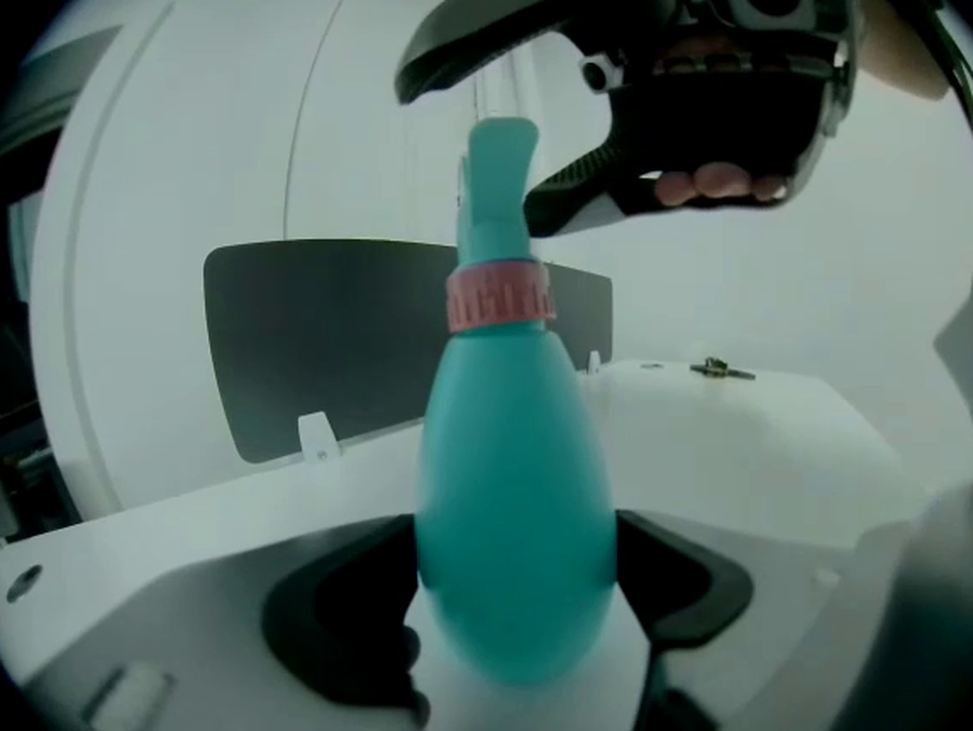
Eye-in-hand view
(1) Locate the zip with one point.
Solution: not found
